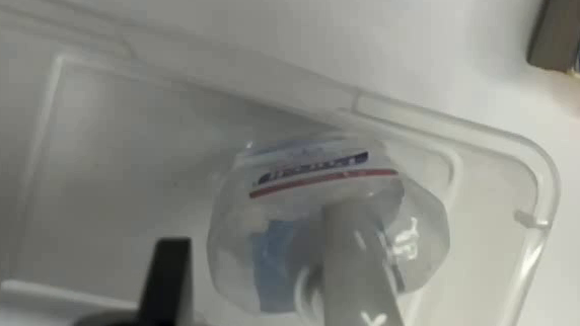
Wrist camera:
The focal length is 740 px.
Say which is nearer to the lens: the point at (281, 209) or the point at (457, 118).
Answer: point at (281, 209)
How far away does the point at (30, 43) sit from the point where this was shot? Give it in centimetres. No need to be exact.
Answer: 31
Tell me which of the point at (315, 241) and the point at (95, 194) is more distant from the lens.
Answer: point at (95, 194)
Let me know the depth of the point at (355, 19). Give it in centimetres. No need to be exact.
Answer: 32
